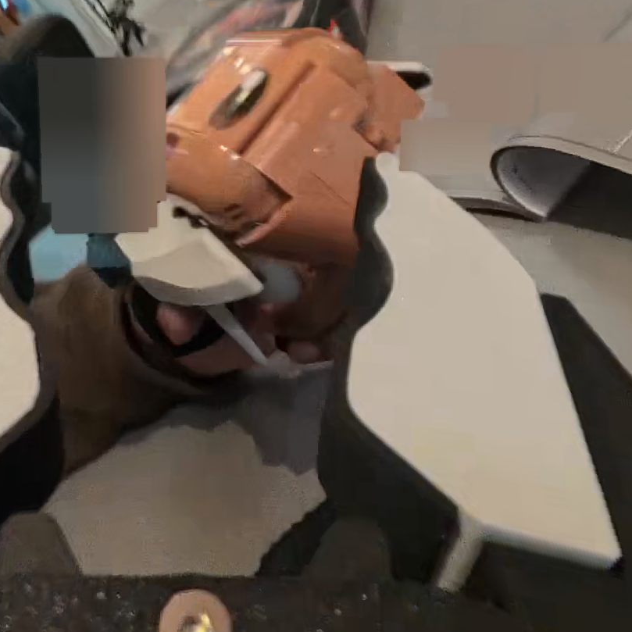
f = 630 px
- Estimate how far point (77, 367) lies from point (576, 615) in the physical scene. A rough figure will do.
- 31 centimetres
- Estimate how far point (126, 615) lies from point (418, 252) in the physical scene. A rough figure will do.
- 7 centimetres
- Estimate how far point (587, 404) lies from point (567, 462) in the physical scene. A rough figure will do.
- 1 centimetre
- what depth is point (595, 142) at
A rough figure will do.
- 26 centimetres
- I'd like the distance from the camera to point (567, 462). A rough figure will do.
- 8 centimetres
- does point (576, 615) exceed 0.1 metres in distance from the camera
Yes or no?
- no
